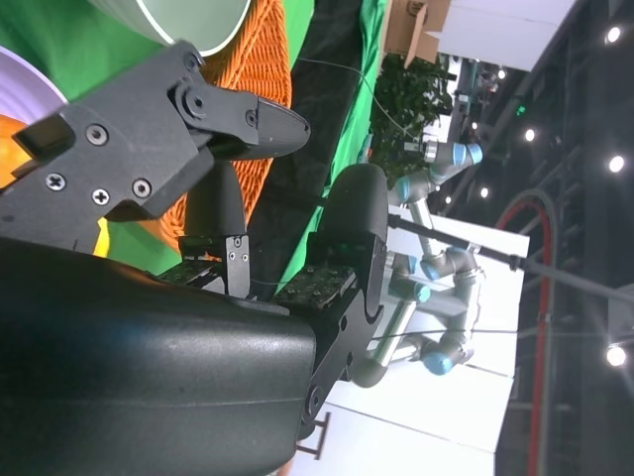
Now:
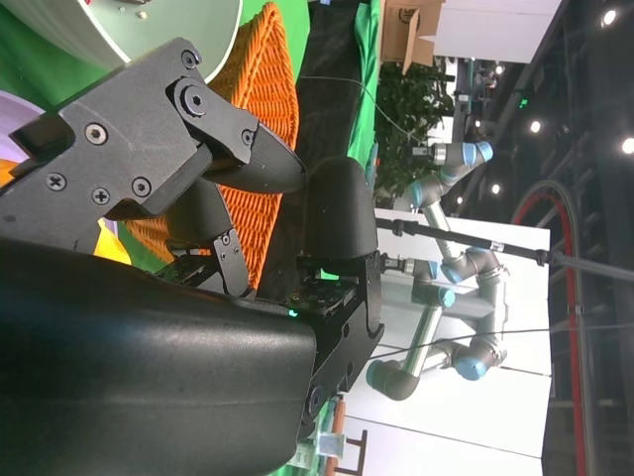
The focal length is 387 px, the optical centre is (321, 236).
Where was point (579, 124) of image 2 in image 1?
[571, 137]
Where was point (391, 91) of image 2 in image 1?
[392, 84]
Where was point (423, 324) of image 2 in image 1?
[396, 316]
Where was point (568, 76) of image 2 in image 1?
[566, 89]
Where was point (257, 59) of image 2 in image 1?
[252, 38]
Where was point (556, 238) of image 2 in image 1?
[536, 246]
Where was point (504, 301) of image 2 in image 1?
[477, 302]
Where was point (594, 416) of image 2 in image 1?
[550, 420]
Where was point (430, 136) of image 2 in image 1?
[426, 133]
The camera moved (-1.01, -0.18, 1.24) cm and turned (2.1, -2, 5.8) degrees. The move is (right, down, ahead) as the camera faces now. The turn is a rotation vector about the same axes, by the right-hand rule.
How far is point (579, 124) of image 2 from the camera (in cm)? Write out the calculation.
In image 1: (571, 137)
Lens distortion: small
With the camera's turn undone = (571, 137) rotated by (-2.1, 2, -5.8) degrees = (577, 124)
Shift in x = 577 - 579 = -2 px, too small to triangulate
Depth by eye ≈ 398.1 cm
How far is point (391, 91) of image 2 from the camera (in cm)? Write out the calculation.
In image 1: (392, 84)
Lens distortion: small
With the camera's turn undone = (392, 84) rotated by (-2.1, 2, -5.8) degrees = (390, 92)
Shift in x = 390 - 391 = -1 px, too small to triangulate
Depth by eye ≈ 398.8 cm
